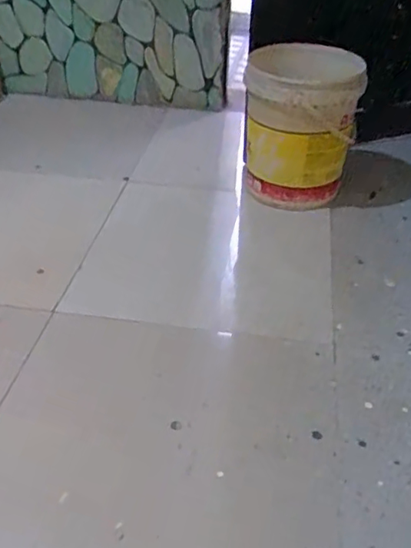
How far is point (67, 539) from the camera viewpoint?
86.0 cm

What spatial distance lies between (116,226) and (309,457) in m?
1.095

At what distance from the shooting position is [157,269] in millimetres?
1832

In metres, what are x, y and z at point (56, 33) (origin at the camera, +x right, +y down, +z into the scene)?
(-0.520, -0.839, 1.995)

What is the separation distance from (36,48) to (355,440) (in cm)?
173.9

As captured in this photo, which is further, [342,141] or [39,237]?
[39,237]

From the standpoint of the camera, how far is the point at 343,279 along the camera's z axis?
1.452 meters

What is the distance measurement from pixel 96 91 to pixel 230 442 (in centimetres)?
153.7

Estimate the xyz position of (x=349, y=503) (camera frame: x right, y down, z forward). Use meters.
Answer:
(0.221, 0.353, 0.883)

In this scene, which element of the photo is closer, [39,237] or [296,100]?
[296,100]

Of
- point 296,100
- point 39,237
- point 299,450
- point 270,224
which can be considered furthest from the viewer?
point 39,237

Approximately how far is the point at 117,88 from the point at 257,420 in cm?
148.7

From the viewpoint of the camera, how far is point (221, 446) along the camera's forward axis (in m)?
0.981

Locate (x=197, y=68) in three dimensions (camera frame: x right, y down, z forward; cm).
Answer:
(-2.8, -74.1, 205.9)

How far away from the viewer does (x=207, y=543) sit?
848 mm

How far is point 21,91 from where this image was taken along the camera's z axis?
206.8 centimetres

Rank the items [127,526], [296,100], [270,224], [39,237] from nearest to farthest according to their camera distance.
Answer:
[127,526]
[296,100]
[270,224]
[39,237]

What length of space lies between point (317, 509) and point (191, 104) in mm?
1678

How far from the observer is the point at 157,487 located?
36.59 inches

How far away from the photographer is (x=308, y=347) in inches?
46.15

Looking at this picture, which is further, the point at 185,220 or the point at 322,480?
the point at 185,220

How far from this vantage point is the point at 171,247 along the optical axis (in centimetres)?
181.5

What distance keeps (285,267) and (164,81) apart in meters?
0.940
